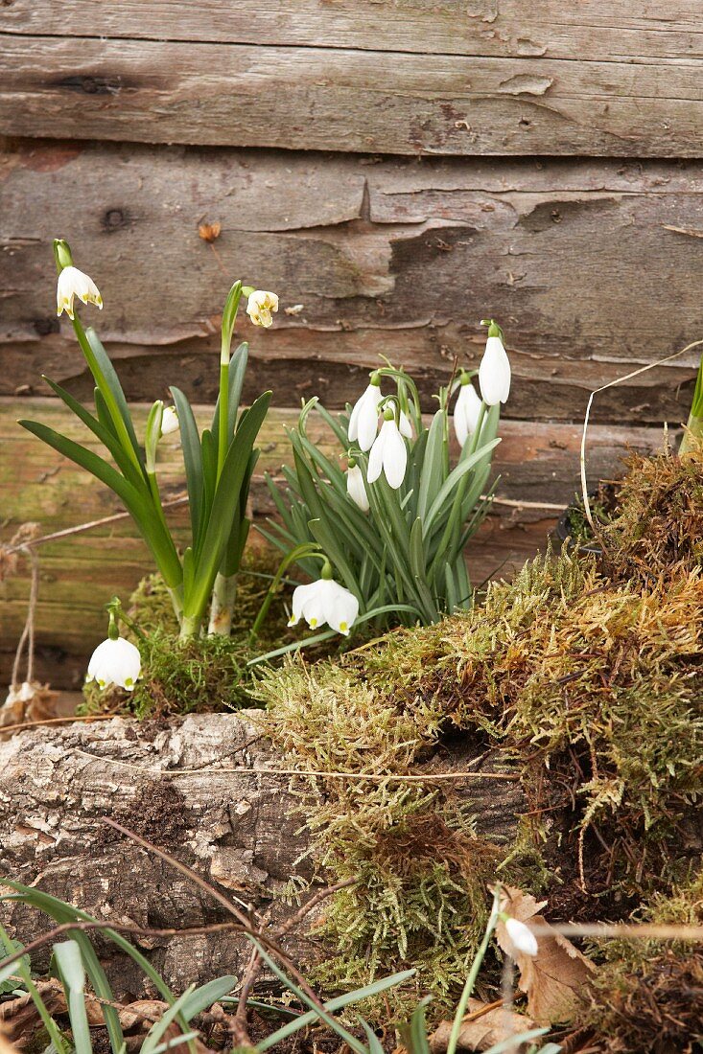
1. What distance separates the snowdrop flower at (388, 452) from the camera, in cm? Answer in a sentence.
Measured from the camera, the snowdrop flower at (388, 452) is 38.1 cm away.
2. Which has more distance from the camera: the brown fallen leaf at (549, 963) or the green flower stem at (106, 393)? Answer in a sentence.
Of the green flower stem at (106, 393) and the brown fallen leaf at (549, 963), the more distant from the viewpoint is the green flower stem.
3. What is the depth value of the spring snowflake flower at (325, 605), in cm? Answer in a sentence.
The spring snowflake flower at (325, 605) is at a depth of 39.8 cm.
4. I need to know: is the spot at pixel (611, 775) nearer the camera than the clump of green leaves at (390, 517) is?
Yes
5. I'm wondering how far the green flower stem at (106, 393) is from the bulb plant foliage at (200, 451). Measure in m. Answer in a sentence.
The distance separating the bulb plant foliage at (200, 451) and the green flower stem at (106, 393) is roughly 0.040 m.
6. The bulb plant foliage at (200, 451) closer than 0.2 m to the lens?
No
